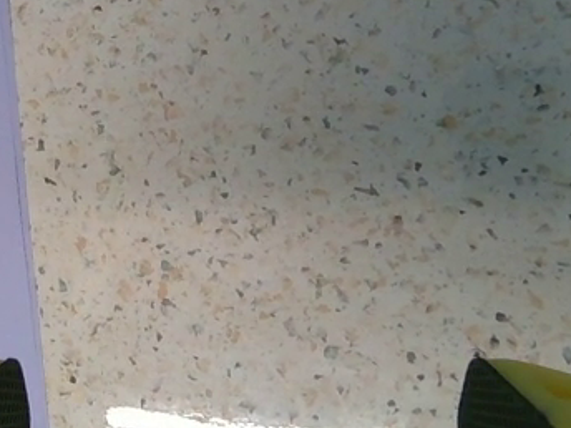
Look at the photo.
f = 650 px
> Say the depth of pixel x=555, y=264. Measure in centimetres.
Estimated at 13.8 centimetres.
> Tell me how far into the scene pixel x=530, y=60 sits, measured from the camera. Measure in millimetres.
Its depth is about 133 millimetres.
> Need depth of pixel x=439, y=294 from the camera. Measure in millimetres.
145 millimetres, roughly.
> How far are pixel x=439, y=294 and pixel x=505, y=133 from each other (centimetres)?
Around 3.7 centimetres.
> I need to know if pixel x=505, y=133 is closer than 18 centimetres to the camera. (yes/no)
yes
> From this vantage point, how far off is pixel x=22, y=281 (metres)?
0.179 metres from the camera.
